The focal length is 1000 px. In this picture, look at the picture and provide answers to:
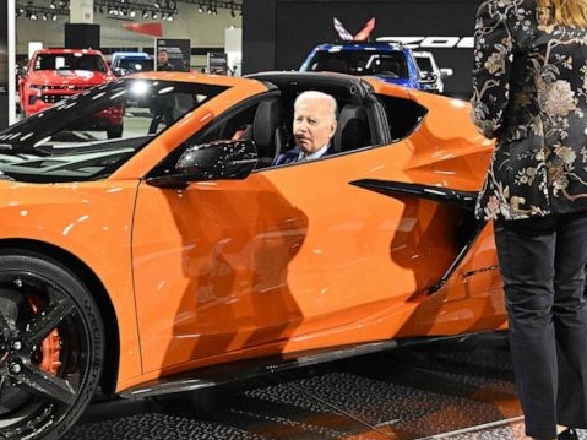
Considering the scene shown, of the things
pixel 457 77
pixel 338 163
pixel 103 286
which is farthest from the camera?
pixel 457 77

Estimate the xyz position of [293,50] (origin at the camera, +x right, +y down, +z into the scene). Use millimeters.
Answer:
(-5, -3213, 19052)

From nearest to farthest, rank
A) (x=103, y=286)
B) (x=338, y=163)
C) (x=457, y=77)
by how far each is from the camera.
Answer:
(x=103, y=286) < (x=338, y=163) < (x=457, y=77)

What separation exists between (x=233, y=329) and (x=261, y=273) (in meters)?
0.20

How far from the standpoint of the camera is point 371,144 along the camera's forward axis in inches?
146

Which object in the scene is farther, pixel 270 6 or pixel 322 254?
pixel 270 6

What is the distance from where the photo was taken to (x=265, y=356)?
3373 millimetres

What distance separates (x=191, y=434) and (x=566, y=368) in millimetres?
1210

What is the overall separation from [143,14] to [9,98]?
139 ft

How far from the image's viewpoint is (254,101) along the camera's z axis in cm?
357

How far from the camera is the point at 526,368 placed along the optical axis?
9.67 feet

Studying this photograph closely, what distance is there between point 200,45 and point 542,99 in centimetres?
5272

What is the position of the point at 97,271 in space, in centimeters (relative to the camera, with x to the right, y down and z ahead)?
(-58, 15, 293)

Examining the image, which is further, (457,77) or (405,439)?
(457,77)

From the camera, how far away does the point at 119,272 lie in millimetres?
2972

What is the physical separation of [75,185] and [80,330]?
1.43ft

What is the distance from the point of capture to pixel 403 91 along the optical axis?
392 centimetres

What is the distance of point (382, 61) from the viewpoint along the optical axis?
42.8 ft

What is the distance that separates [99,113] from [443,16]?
15217mm

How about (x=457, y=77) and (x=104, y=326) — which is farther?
(x=457, y=77)

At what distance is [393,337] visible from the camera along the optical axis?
3698 mm

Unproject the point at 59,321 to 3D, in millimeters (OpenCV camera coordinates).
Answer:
(-682, 297, 2888)

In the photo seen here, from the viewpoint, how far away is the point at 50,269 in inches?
112
